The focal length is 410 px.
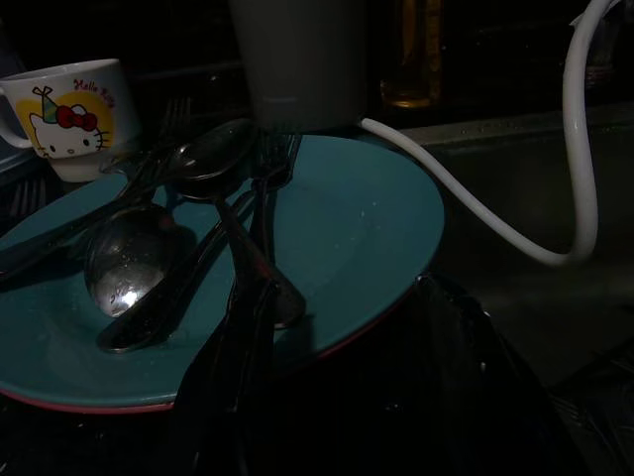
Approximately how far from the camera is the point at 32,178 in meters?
0.327

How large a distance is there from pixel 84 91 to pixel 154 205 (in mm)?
143

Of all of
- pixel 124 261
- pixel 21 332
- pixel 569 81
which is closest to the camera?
pixel 21 332

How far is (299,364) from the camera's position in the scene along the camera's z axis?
0.109 meters

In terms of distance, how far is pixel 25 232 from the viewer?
21.4 cm

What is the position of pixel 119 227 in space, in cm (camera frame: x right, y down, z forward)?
(-9.7, -0.4, 20.1)

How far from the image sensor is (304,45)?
1.070ft

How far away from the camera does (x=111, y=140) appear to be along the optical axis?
12.67 inches

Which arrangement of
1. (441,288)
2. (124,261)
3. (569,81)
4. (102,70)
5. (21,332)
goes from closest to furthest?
(441,288) < (21,332) < (124,261) < (569,81) < (102,70)

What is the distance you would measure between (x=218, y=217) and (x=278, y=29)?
0.598ft

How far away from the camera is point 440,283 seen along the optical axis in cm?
10.3

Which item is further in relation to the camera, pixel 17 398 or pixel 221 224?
pixel 221 224

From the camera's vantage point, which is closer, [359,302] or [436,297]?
[436,297]

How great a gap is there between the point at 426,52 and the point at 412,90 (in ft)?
0.122

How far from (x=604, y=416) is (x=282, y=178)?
1.177 feet

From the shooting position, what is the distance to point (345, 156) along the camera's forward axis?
10.16 inches

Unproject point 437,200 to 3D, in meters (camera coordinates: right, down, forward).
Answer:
(0.056, -0.016, 0.182)

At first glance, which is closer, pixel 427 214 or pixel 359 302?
pixel 359 302

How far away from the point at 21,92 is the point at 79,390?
0.266 m

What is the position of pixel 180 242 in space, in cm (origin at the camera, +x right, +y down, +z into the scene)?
(-6.8, 0.3, 20.5)

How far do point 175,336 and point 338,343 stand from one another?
0.069 m

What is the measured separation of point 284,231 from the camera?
0.707 ft

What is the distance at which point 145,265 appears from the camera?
0.599 ft
